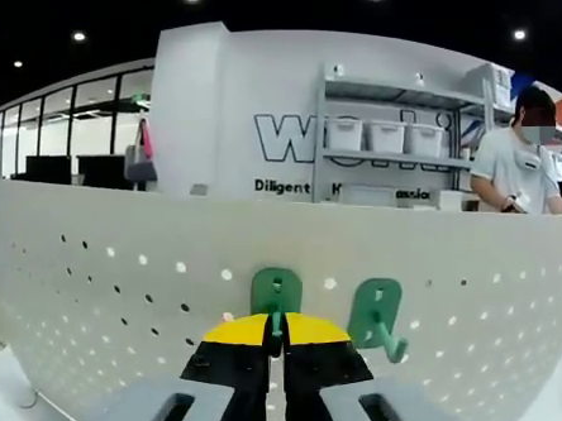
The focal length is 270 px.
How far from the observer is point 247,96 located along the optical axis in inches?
95.68

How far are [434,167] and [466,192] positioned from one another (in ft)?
1.47

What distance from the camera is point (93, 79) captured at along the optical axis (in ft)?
9.88

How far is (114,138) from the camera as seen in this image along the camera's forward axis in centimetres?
313.5

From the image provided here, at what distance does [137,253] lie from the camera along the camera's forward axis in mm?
137

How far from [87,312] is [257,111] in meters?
2.51

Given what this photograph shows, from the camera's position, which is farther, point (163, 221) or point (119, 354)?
point (119, 354)

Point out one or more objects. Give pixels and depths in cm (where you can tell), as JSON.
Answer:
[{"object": "white shirt", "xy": [515, 176]}, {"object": "white pegboard", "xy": [95, 282], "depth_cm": 14.6}, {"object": "green hook", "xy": [276, 292], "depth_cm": 12.7}]

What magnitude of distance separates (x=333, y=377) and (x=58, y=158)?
3076 mm

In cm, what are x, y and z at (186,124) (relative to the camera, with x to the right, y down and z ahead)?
(-88.2, -79.4, 229.6)

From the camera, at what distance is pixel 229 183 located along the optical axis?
8.435ft

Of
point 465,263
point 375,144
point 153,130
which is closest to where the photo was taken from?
point 465,263

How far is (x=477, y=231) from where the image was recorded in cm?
11.5

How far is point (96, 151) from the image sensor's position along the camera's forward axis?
3.19 m

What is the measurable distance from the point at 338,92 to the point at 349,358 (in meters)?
2.29

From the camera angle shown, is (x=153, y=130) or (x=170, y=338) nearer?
(x=170, y=338)

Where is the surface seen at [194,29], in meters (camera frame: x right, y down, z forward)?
(-0.881, -1.821, 2.155)

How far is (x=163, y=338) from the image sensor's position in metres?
0.15
